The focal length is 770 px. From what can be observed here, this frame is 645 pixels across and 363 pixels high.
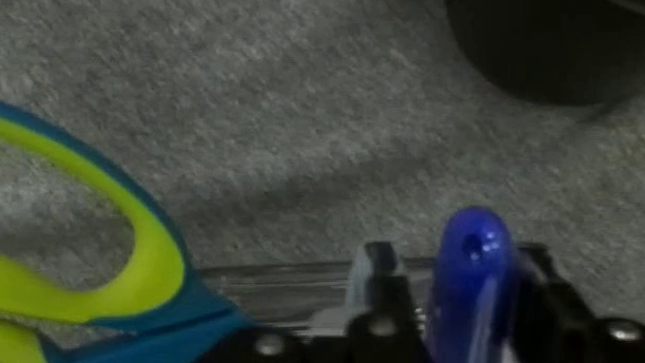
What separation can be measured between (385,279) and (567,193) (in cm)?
13.9

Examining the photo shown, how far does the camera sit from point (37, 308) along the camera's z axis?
0.524 feet

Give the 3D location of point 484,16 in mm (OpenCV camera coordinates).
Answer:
(45, -46, 216)

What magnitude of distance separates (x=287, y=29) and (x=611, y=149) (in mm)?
119

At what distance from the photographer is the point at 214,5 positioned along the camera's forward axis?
0.275 meters

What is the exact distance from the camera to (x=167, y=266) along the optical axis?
17.2 centimetres

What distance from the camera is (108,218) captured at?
0.265 m

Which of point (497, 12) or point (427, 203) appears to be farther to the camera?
point (427, 203)

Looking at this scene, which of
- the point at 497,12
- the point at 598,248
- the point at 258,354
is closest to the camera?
the point at 258,354

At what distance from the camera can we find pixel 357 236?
0.868 ft

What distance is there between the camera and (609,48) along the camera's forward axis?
7.26 inches

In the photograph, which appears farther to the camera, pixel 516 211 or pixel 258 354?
pixel 516 211

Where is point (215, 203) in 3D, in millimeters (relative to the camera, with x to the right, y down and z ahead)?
(-37, 8, 268)

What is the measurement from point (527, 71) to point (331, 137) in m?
0.073

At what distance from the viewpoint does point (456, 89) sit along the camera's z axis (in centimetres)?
26.9

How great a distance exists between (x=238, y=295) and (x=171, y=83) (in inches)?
3.06

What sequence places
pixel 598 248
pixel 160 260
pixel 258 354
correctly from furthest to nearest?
1. pixel 598 248
2. pixel 160 260
3. pixel 258 354

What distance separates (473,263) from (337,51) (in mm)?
129

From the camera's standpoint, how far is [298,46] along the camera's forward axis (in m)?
0.272

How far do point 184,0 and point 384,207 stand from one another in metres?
0.101

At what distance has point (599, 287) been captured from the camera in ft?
0.851

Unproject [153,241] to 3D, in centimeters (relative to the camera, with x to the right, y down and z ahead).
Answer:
(-3.8, 1.3, 17.2)
